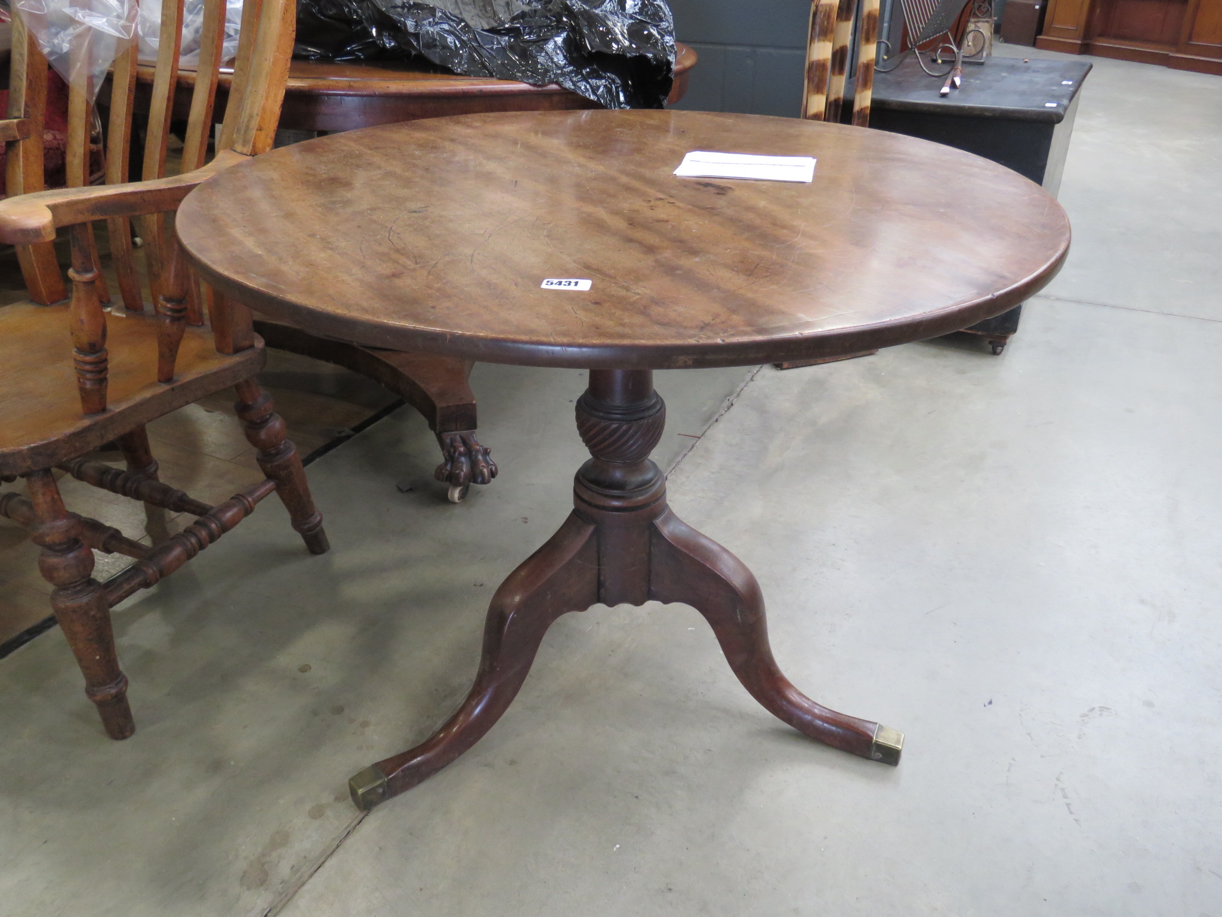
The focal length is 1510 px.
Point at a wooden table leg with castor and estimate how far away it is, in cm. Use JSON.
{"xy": [416, 389], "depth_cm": 258.1}
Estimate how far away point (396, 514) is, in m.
2.527
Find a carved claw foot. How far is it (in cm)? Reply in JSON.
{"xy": [463, 462], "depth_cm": 250.2}
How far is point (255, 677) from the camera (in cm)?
213.9
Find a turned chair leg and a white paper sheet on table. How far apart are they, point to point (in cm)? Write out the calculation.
Turned chair leg: at (79, 602), depth ≈ 193.1 cm
White paper sheet on table: at (746, 166), depth ≈ 194.6 cm
Offset in the image plane ≈ 102.0 cm
Depth offset = 194.6 - 193.1 = 1.5 cm
Distance = sqrt(offset in the image plane^2 + depth offset^2) = sqrt(102.0^2 + 1.5^2) = 102.0 cm
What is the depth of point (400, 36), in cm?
253.9
